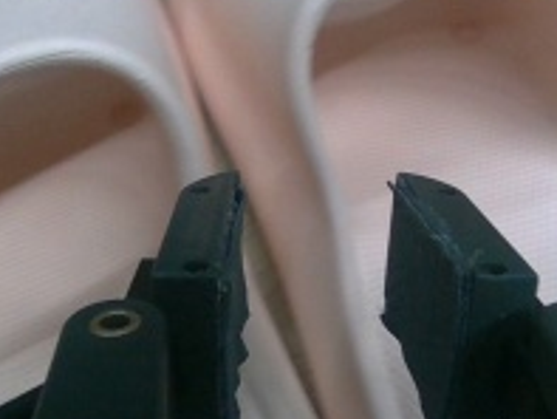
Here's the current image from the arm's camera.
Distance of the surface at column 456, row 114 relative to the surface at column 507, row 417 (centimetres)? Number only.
12.6
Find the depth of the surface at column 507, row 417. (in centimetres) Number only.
8.1
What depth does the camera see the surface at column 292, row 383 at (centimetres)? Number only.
15.9
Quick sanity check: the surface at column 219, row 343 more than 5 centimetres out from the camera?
yes
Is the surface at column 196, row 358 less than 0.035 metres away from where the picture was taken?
no
